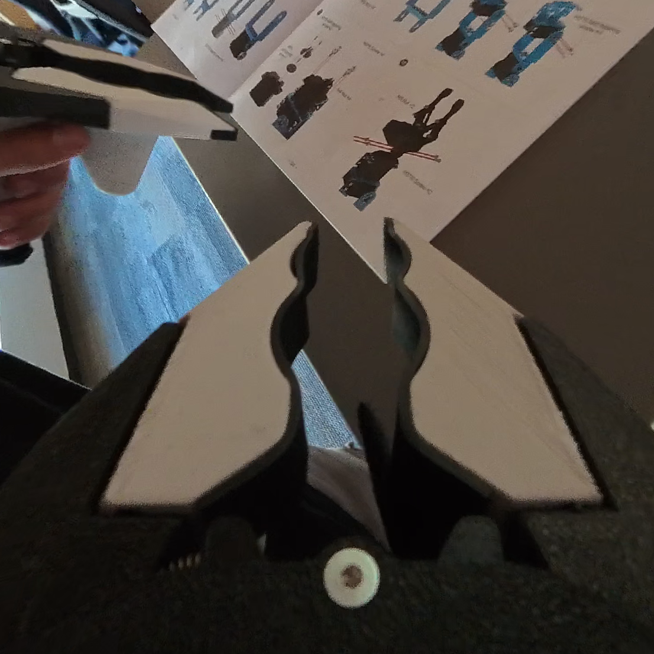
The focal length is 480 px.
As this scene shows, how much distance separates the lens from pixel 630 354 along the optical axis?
15.8cm

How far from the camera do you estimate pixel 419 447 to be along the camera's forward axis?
72 mm

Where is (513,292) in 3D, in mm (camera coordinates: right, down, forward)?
(75, -15, 185)

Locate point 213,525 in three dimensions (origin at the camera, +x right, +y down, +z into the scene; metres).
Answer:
(-0.014, 0.024, 0.065)

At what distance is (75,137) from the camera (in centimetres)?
23.4

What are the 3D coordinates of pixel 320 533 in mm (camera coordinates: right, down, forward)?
(-2, 84, 211)

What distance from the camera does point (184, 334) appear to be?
0.094 meters

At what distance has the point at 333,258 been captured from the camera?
0.784ft

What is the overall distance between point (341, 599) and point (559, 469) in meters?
0.035

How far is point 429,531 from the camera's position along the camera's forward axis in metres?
0.174

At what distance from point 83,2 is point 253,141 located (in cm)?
111.8

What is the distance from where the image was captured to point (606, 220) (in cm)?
17.4

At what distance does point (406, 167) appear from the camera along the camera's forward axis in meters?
0.232

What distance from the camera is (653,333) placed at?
0.156 metres
